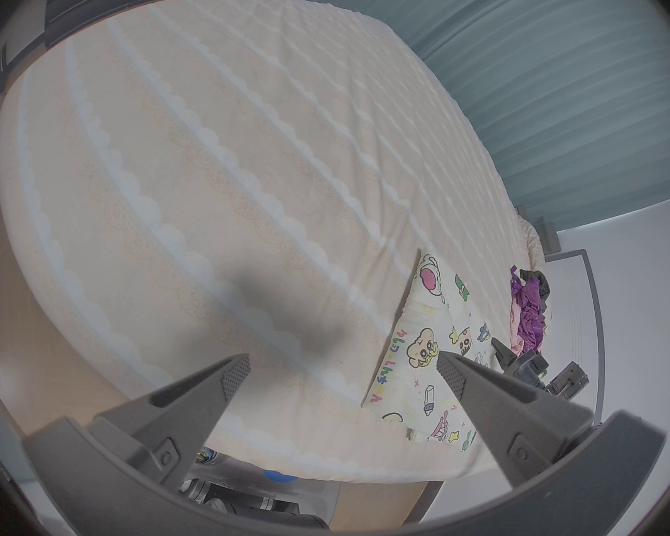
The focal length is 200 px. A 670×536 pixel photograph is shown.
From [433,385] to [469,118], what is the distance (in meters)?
1.581

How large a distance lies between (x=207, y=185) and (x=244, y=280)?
82mm

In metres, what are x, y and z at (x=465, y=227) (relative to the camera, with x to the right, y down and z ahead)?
(0.291, -0.089, 0.391)

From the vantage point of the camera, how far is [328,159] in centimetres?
20.7

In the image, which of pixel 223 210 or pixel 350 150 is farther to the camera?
pixel 350 150

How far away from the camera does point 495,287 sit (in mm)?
452

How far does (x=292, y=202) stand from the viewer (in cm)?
17.6

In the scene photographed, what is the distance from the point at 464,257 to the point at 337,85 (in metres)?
0.388

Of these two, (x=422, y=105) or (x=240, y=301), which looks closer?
(x=240, y=301)

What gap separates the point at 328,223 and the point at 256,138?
4.34 inches

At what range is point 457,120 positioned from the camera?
621 millimetres

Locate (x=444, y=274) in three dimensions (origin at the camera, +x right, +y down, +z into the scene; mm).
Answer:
(140, 9, 236)

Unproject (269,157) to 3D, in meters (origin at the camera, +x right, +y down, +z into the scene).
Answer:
(-0.063, -0.104, 0.169)

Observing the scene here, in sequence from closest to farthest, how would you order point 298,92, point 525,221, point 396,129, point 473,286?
1. point 298,92
2. point 396,129
3. point 473,286
4. point 525,221

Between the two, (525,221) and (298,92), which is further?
(525,221)

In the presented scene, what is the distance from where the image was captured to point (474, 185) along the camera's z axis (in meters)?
0.514

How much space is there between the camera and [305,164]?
7.49 inches

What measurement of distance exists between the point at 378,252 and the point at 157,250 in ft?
0.674

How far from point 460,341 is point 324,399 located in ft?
0.652

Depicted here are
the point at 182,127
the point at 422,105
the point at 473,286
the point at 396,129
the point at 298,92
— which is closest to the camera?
the point at 182,127

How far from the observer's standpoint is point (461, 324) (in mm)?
250

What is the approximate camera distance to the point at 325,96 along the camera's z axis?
0.739ft

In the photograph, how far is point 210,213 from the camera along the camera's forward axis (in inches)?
5.35
